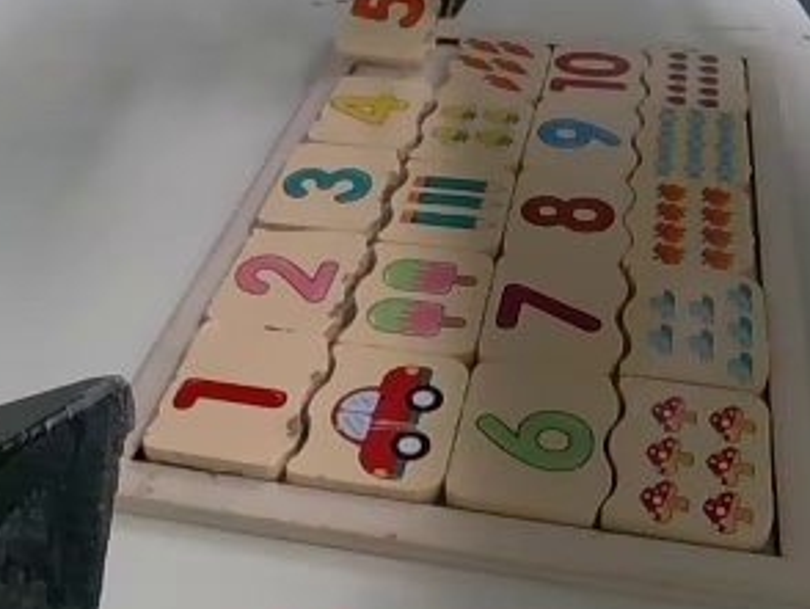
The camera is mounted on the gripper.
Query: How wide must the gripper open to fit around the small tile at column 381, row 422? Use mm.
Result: 27 millimeters
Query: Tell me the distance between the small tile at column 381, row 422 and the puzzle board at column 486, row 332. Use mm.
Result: 33 millimeters
